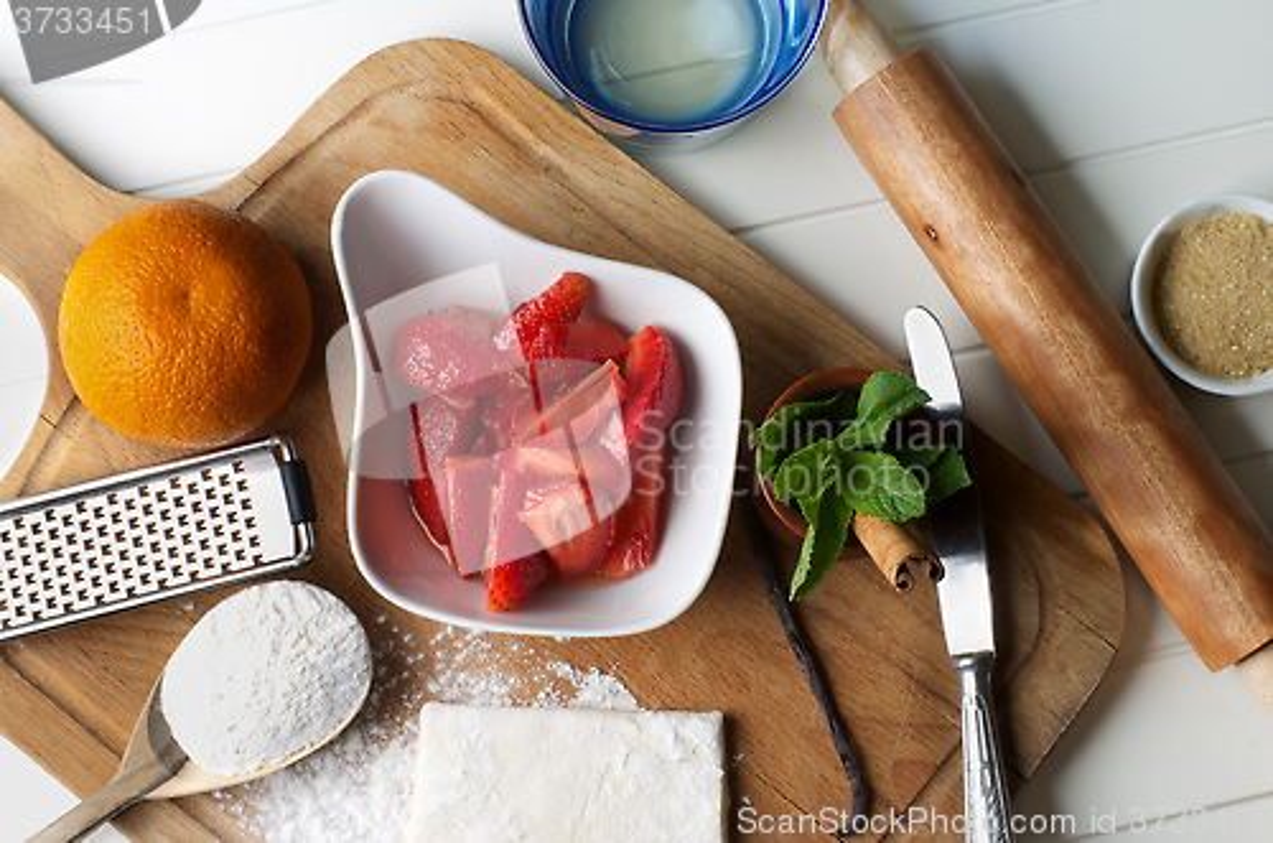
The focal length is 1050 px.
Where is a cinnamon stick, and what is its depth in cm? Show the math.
Location: (897, 551)
Edge pixels: (854, 515), (935, 581)
Span in the image = sqrt((935 - 854)**2 + (581 - 515)**2) = 104 px
Actual span ~ 3.0 cm
Distance from the camera = focal length * actual span / span in the image = 1050 * 3.0 / 104 = 30.3 cm
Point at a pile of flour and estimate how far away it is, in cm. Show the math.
Location: (266, 676)
Edge pixels: (174, 737), (355, 617)
Span in the image = sqrt((355 - 174)**2 + (737 - 617)**2) = 217 px
Actual span ~ 7.1 cm
Distance from the camera = focal length * actual span / span in the image = 1050 * 7.1 / 217 = 34.4 cm
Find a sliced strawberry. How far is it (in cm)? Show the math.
Location: (431, 457)
Edge pixels: (431, 538), (439, 398)
Span in the image = sqrt((439 - 431)**2 + (538 - 398)**2) = 140 px
Actual span ~ 4.6 cm
Distance from the camera = focal length * actual span / span in the image = 1050 * 4.6 / 140 = 34.5 cm
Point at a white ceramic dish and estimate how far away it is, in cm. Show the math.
Location: (477, 268)
Edge pixels: (350, 192), (681, 609)
Span in the image = sqrt((681 - 350)**2 + (609 - 192)**2) = 532 px
Actual span ~ 17.4 cm
Distance from the camera = focal length * actual span / span in the image = 1050 * 17.4 / 532 = 34.3 cm
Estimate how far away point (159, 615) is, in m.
0.359
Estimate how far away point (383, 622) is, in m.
0.361
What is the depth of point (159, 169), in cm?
38.7
